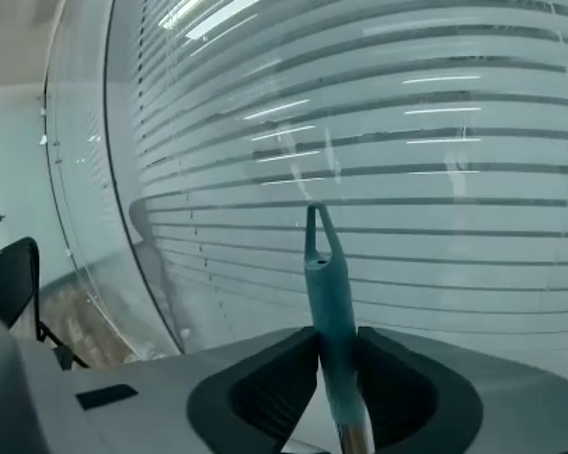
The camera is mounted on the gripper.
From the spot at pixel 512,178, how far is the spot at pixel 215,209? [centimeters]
Roughly 27.6 cm
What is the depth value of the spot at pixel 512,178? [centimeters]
Roughly 8.3 cm
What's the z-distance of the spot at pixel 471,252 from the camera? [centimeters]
Roughly 11.2 cm
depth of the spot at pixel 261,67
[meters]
Roughly 0.163 m
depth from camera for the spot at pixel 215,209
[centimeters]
Roughly 24.9 cm
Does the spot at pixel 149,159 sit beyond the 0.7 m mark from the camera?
Nope
